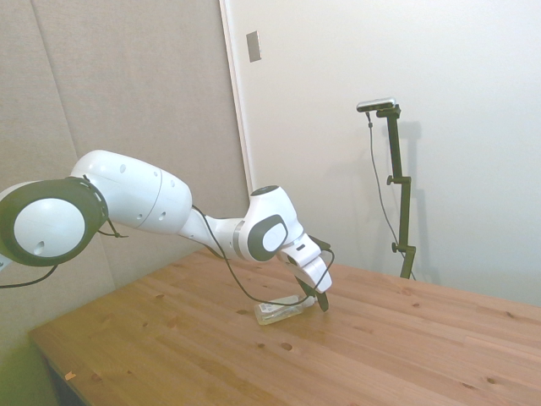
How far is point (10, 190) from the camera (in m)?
0.409
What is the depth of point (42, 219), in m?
0.372
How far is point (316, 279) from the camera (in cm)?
72.9
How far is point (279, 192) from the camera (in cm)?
73.3
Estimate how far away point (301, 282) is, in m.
0.874
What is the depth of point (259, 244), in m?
0.668
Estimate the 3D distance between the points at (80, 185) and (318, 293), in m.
0.562
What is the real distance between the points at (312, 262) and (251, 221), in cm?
16.8
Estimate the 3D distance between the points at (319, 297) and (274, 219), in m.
0.242
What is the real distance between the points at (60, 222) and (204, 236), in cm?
35.5
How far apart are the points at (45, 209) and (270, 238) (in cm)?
40.5
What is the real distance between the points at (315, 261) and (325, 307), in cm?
15.8
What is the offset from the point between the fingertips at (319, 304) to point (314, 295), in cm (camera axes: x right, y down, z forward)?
-1.2, -1.4, 2.9
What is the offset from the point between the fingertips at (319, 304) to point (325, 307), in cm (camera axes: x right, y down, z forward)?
0.8, -0.6, -4.6
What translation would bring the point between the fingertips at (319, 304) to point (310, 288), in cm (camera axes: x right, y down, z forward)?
-2.2, -3.6, 2.1
